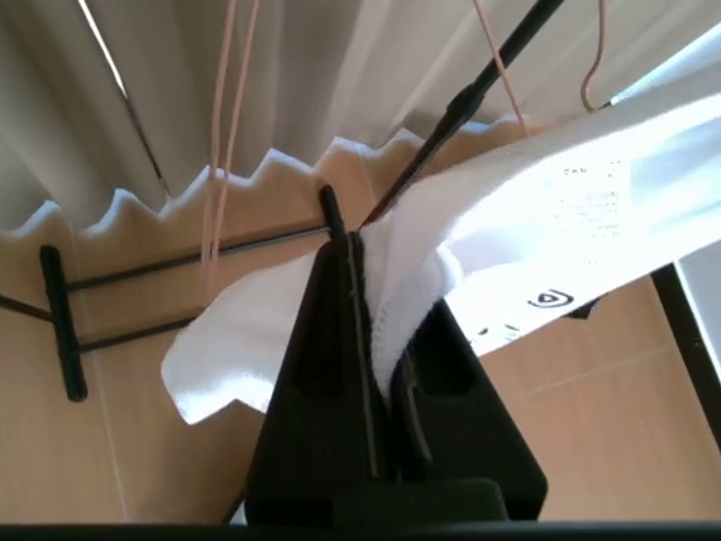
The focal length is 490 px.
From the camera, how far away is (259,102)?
3.440 feet

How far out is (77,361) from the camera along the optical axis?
3.840 feet

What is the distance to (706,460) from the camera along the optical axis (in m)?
1.523

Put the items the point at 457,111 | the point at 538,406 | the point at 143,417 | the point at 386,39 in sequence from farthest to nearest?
the point at 538,406, the point at 143,417, the point at 386,39, the point at 457,111

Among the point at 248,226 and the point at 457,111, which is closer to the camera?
the point at 457,111

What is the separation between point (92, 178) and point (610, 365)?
1516 mm

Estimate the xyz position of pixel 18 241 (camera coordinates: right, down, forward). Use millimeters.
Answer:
(-882, -76, 1218)

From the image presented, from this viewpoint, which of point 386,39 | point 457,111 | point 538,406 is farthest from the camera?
point 538,406

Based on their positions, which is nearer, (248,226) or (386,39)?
(386,39)

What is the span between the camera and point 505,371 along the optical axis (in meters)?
1.448

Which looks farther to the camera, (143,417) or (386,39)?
(143,417)

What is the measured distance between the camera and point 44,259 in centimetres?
120.3

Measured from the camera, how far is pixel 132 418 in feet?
3.883

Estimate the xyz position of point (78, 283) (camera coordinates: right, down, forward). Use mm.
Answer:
(-720, 32, 1218)

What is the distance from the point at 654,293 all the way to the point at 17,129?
1.754 m

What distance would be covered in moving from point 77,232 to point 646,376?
1686 millimetres

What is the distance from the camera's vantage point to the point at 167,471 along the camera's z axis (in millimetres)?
1173

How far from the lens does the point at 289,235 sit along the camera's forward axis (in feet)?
4.496

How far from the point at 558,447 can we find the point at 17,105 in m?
1.504

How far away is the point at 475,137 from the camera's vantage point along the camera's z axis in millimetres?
1592

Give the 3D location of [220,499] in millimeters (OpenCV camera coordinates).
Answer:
(-343, 557, 1185)

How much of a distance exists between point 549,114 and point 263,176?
3.110 feet

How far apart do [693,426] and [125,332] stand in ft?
5.408
